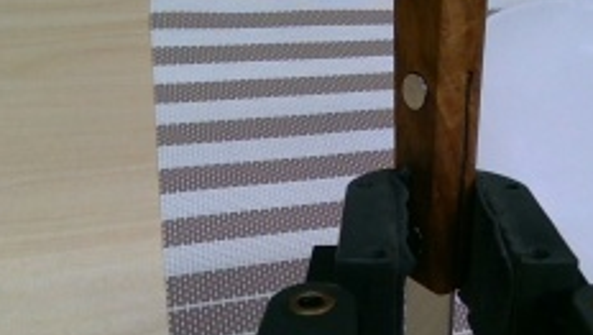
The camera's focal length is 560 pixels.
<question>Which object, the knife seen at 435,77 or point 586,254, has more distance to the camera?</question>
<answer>point 586,254</answer>
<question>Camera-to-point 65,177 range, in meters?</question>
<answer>~0.220 meters</answer>
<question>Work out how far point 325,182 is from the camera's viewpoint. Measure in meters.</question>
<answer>~0.222 meters</answer>
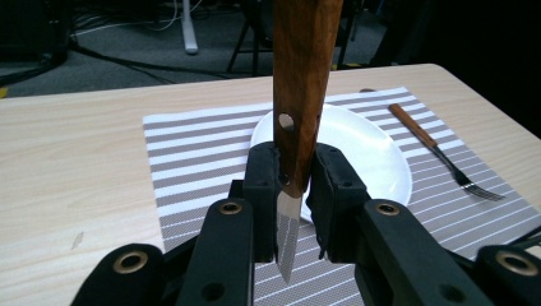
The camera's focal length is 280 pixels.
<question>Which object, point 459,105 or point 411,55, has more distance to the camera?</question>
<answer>point 411,55</answer>
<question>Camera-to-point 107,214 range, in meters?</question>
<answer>~0.266 meters</answer>
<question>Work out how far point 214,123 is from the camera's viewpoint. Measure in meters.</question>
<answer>~0.373 meters</answer>
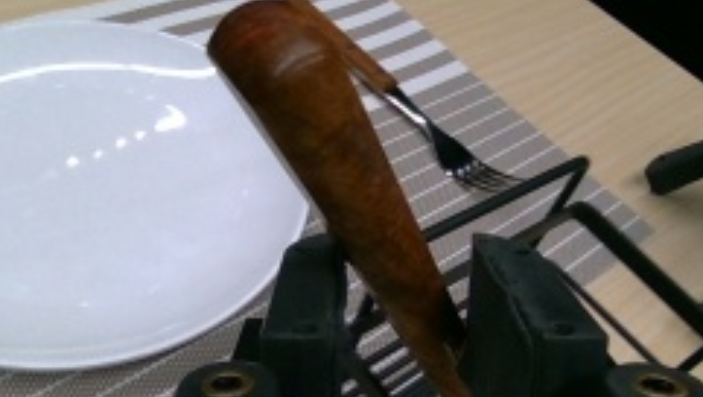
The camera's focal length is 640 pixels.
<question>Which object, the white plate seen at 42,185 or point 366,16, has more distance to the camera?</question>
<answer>point 366,16</answer>
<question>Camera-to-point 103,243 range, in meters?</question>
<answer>~0.273 meters</answer>
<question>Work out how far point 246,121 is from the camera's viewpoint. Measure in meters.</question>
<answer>~0.331 meters</answer>
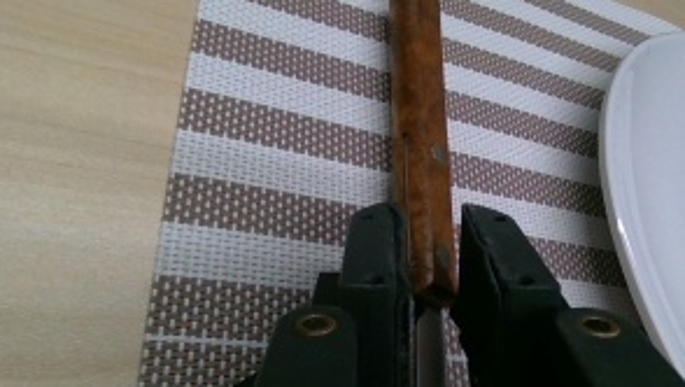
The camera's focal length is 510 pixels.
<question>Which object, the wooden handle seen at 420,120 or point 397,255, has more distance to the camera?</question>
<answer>the wooden handle seen at 420,120</answer>
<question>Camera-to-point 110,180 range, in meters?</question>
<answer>~0.106 meters</answer>
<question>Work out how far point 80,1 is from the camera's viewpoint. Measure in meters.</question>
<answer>~0.124 meters</answer>
